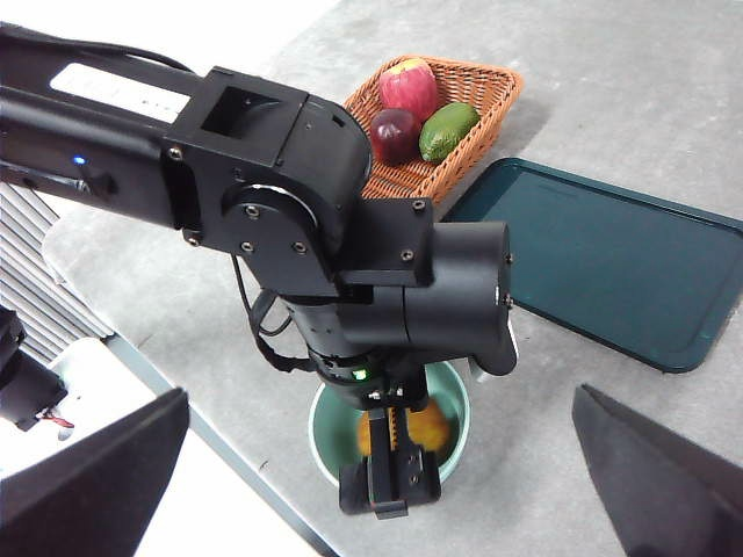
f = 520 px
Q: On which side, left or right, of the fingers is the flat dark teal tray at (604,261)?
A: right
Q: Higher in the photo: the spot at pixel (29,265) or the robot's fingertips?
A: the spot at pixel (29,265)
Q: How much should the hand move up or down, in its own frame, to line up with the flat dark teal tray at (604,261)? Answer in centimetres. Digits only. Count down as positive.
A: 8.5
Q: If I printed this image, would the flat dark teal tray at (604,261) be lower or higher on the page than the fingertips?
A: higher
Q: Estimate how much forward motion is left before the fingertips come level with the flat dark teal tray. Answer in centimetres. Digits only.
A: 34.0
